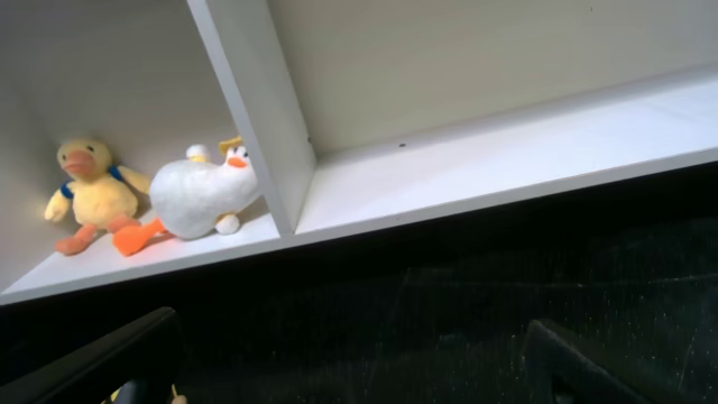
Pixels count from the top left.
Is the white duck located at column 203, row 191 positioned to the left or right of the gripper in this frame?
left
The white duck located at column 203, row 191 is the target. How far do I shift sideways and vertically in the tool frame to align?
left 14.5 centimetres; down 7.4 centimetres
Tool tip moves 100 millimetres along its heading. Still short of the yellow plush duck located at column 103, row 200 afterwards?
yes
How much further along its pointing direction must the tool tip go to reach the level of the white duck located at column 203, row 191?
~22.5 centimetres
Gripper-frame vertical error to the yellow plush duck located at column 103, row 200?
down 11.7 centimetres
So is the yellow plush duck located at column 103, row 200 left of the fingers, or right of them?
left
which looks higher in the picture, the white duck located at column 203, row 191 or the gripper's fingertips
the white duck located at column 203, row 191
